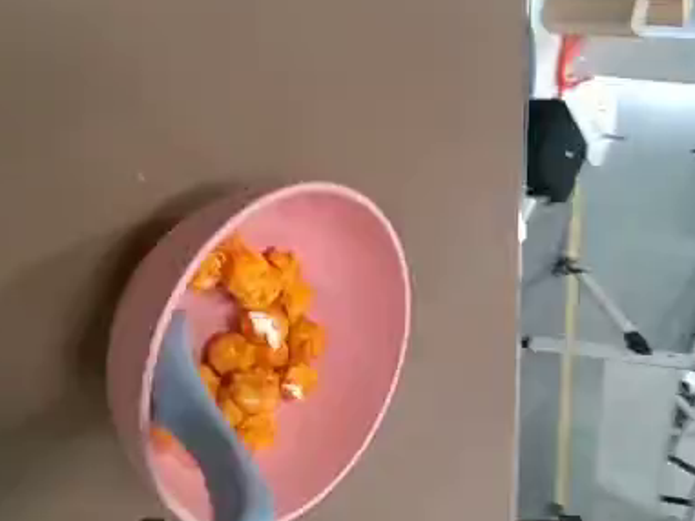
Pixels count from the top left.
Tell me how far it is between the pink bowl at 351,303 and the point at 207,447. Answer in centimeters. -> 11.5 cm.
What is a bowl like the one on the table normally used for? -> It is normally used for holding or serving food.
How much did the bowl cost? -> I can't tell the bowl's price from the photo.
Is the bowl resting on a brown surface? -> Yes, it is.
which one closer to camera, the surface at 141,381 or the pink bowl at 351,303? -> The surface at 141,381.
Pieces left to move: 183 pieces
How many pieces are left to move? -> There are 183 pieces left to move.
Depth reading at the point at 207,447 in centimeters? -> 21.5 cm.
